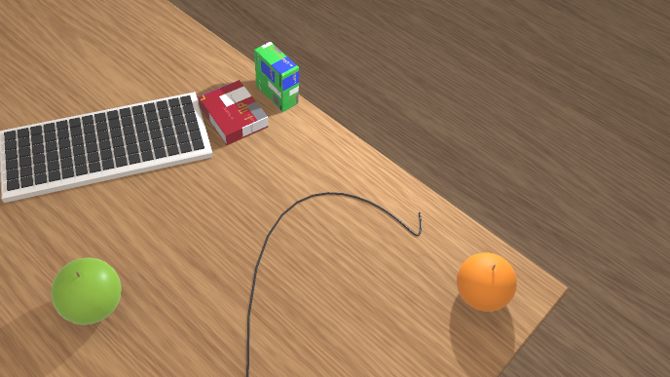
Tell me how far into the scene the keyboard @ x=101, y=146 sits, measured from the camera. Reply in plain English. -> The distance between the lens and the keyboard @ x=101, y=146 is 989 mm.
Between the point at x=230, y=218 and the keyboard @ x=101, y=146, what's the distance? Reply in plain English. -> The distance of the point at x=230, y=218 from the keyboard @ x=101, y=146 is about 228 mm.
For the log: distance between the box @ x=233, y=112 and the point at x=33, y=177? Reply in plain English. -> distance from the box @ x=233, y=112 to the point at x=33, y=177 is roughly 304 mm
Say how far the point at x=249, y=97 is from the point at x=388, y=250. Reply in plain English. -> As the crow flies, the point at x=249, y=97 to the point at x=388, y=250 is 330 mm.
